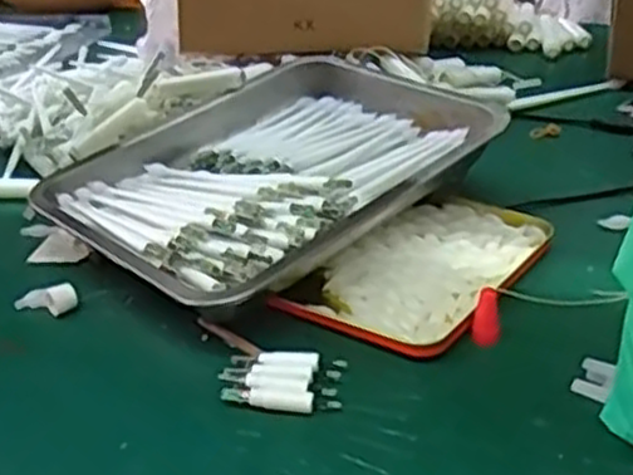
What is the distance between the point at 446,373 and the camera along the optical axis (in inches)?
23.72

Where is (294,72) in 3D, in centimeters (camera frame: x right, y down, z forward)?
(-2.3, -17.2, 94.3)

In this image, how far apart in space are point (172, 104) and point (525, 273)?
39.9 cm

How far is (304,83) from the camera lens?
94.0 centimetres

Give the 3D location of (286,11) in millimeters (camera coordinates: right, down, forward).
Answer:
(-32, -243, 973)

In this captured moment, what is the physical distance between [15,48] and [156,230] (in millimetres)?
736

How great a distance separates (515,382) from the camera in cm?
58.9

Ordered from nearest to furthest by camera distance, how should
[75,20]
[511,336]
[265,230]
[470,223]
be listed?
[511,336]
[265,230]
[470,223]
[75,20]

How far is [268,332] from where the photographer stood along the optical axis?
0.64 metres

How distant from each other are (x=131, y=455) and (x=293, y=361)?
12.4 cm

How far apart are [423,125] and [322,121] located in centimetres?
10.1

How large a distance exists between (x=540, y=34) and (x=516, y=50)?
3.5 cm

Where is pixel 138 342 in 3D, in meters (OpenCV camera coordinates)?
(-0.132, 0.078, 0.668)

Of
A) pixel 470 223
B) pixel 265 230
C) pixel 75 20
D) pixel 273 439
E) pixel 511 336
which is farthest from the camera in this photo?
pixel 75 20

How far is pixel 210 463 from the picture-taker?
0.55 metres

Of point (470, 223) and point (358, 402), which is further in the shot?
point (470, 223)

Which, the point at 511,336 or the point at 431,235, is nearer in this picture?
the point at 511,336

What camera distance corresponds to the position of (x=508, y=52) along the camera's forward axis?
1.17m

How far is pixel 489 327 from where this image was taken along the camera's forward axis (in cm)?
62.5

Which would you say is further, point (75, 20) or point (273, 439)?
point (75, 20)

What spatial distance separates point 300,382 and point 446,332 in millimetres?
112

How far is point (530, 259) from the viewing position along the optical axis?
0.71 meters

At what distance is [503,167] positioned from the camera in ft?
3.08
